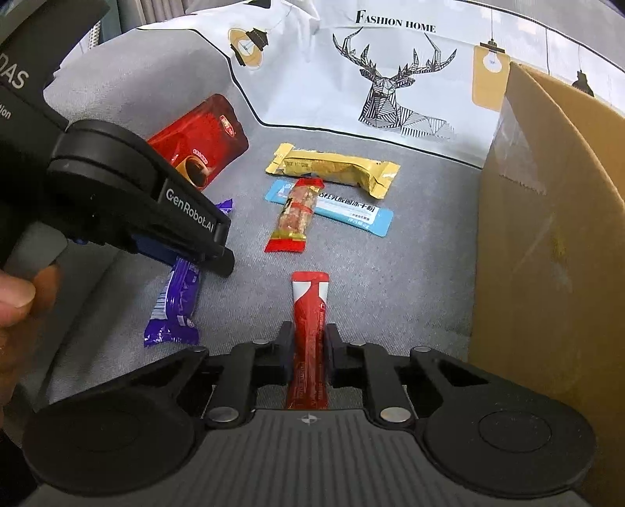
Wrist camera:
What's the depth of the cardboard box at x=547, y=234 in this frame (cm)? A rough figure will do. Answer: 10 centimeters
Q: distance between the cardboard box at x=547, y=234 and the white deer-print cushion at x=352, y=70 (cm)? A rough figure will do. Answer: 39 centimeters
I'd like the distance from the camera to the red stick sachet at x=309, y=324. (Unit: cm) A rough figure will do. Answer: 14 centimeters
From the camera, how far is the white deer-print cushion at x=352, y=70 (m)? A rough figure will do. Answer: 0.37 meters
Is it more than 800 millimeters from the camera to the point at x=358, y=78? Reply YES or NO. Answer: NO
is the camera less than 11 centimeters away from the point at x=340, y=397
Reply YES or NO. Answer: NO
